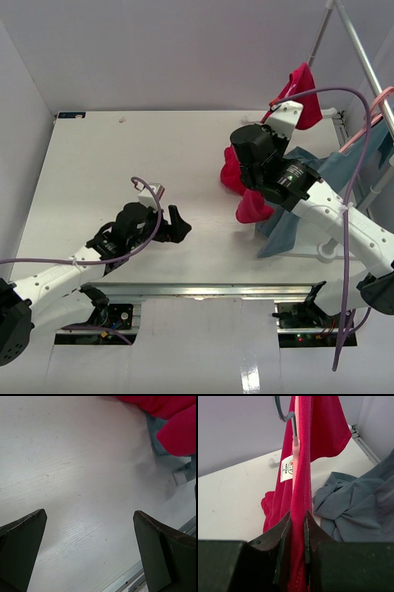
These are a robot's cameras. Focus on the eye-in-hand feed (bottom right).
Distance from camera to the blue-grey garment at (371,510) minus distance to the small white label at (286,468): what is it?
~26.0 cm.
Who's farther from the camera here, the spot at pixel (347,566) or the spot at pixel (384,464)?
The spot at pixel (384,464).
Calculate the distance from the small white label at (286,468) to the blue-grey garment at (371,510).
~34.7 cm.
Distance of the spot at pixel (385,414) from the lens?
~53.3 cm.
What depth does the camera see the spot at pixel (318,536) at?
~8.6 cm.
Which is more close to camera, the spot at pixel (242,424) or the spot at pixel (358,519)?
The spot at pixel (358,519).
Depth to the spot at pixel (199,460), please.
~59.2 cm.
